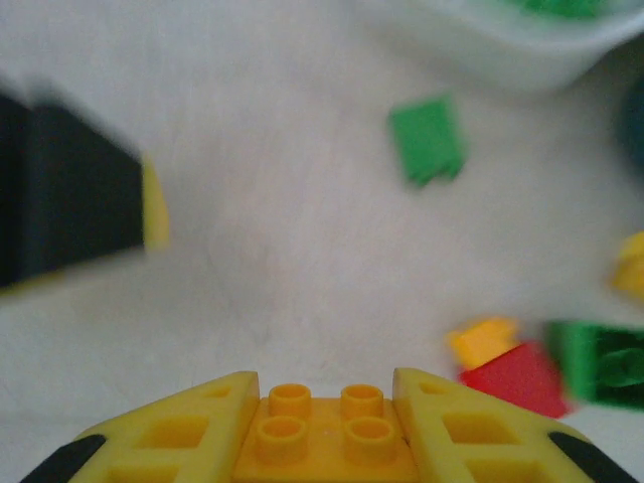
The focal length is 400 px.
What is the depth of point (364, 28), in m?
0.237
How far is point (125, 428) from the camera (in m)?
0.066
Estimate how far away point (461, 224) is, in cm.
20.9
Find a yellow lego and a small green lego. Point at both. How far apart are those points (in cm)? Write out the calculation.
Yellow lego: pixel (477, 344), depth ≈ 16.9 cm
Small green lego: pixel (428, 141), depth ≈ 20.4 cm
Difference across the image ≈ 9.7 cm
Depth difference = 20.4 - 16.9 = 3.5 cm
Total distance = √(difference across the image² + depth difference²) = √(9.7² + 3.5²) = 10.3 cm
